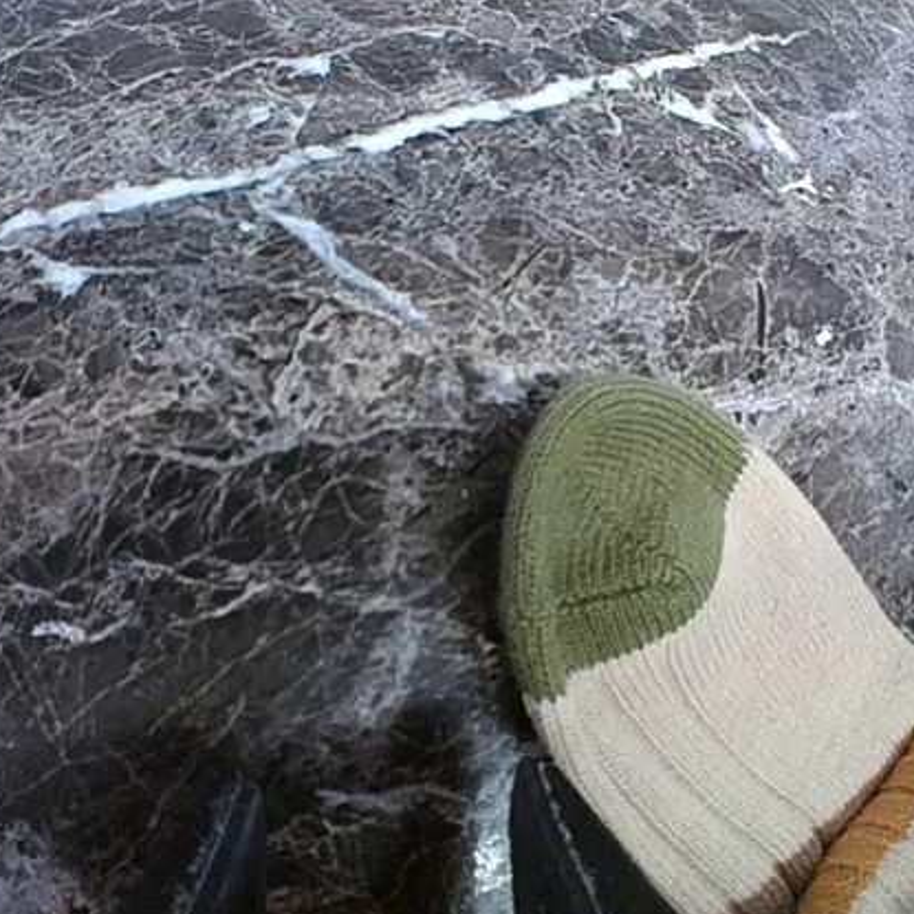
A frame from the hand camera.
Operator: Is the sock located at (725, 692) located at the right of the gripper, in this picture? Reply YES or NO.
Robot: YES.
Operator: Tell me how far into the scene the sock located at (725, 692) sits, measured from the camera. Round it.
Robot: Maybe 11 centimeters.
